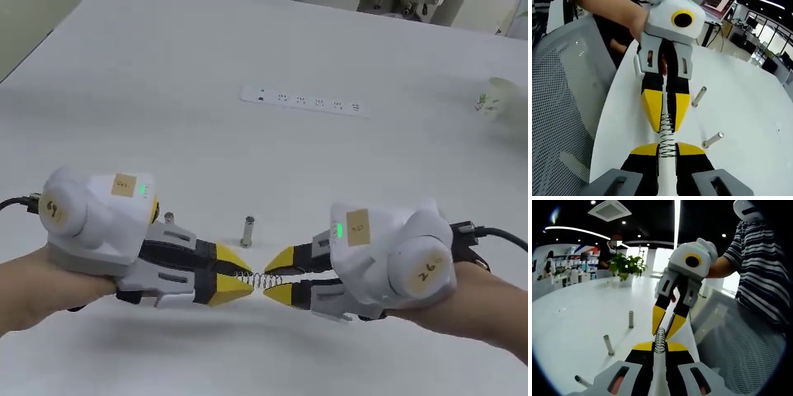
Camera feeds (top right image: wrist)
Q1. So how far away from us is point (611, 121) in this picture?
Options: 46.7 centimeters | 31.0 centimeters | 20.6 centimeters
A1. 20.6 centimeters

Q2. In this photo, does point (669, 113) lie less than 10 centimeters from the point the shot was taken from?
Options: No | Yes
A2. No

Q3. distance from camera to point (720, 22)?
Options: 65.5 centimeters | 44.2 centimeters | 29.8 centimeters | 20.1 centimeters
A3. 44.2 centimeters

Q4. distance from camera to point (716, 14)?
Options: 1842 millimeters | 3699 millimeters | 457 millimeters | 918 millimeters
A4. 457 millimeters

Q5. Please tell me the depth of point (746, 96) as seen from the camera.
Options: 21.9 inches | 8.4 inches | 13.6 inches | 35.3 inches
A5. 13.6 inches

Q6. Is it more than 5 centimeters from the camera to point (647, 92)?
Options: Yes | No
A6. Yes

